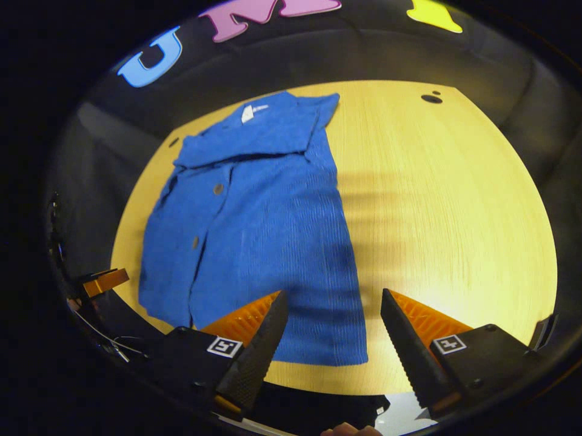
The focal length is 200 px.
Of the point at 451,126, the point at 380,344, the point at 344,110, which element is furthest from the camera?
the point at 344,110

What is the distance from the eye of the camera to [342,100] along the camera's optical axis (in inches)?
14.55

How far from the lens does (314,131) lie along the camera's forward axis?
1.002 ft

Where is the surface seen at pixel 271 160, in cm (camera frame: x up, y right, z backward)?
(10.6, -3.5, -30.9)

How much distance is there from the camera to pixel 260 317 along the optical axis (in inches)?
4.29

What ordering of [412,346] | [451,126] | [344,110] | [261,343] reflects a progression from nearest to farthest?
[412,346] → [261,343] → [451,126] → [344,110]

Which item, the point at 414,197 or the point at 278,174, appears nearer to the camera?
the point at 414,197

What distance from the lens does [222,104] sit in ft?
1.867

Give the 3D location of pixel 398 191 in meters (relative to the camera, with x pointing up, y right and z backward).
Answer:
(0.041, 0.136, -0.220)

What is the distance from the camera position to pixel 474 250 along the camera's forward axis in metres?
0.149

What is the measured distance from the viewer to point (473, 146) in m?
0.207

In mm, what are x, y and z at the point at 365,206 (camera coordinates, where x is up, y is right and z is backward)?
(17, 91, -226)

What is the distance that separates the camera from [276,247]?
231 millimetres

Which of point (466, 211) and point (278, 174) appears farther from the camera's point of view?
point (278, 174)

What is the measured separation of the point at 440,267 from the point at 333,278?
0.398 feet

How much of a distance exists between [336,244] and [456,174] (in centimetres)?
21.5

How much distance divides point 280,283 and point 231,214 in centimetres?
13.8

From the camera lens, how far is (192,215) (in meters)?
0.314

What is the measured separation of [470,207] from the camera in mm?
172

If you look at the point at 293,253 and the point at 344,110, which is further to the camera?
the point at 344,110

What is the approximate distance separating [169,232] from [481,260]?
19.04 inches

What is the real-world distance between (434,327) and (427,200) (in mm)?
188

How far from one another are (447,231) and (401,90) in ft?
1.457
